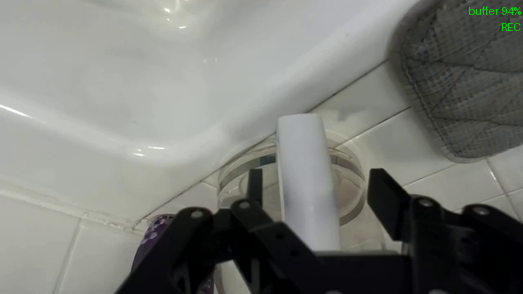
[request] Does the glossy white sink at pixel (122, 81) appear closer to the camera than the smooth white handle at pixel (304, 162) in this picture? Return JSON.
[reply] {"result": false}
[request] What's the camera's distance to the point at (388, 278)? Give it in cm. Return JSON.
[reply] {"result_cm": 9}
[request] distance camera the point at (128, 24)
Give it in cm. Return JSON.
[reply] {"result_cm": 34}
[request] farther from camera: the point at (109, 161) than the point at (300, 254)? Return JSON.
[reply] {"result": true}
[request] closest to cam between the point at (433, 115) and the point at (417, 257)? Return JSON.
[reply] {"result": "point at (417, 257)"}
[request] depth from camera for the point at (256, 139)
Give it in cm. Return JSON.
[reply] {"result_cm": 26}
